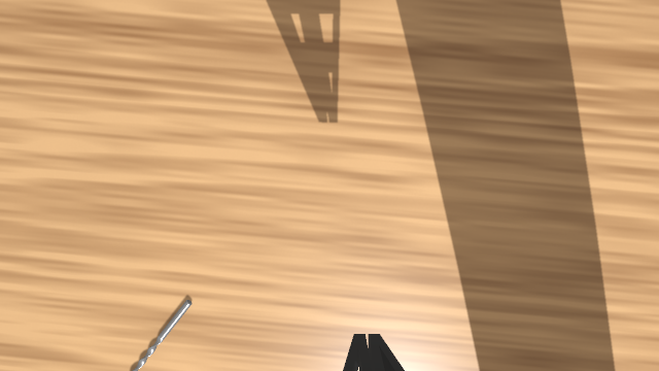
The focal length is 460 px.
(1) How far off are the gripper fingertips from the drill bit?
Solution: Something like 0.121 m.
(2) gripper axis vs point (298, 221): inside 0.05 m?
Solution: Yes.
(3) Point (595, 350) — how far ahead of the fingertips along the approach axis?
Solution: 0.074 m in the pointing direction.
(4) Is the target, point (265, 17), left or right of where the fingers are?
Solution: Confirmed: left.
(5) how far left or right do the fingers have to go to be in line with point (595, 350)
Solution: 0.115 m to the right or so.
(6) how far ahead along the gripper direction is point (265, 17)
Solution: About 0.079 m, forward only.
